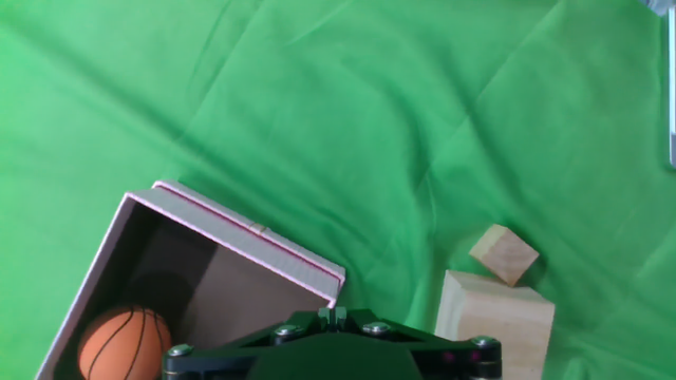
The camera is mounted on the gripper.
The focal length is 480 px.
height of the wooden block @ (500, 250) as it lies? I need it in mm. Approximately 27 mm
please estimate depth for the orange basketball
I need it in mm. Approximately 314 mm
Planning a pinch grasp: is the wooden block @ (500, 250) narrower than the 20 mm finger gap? No
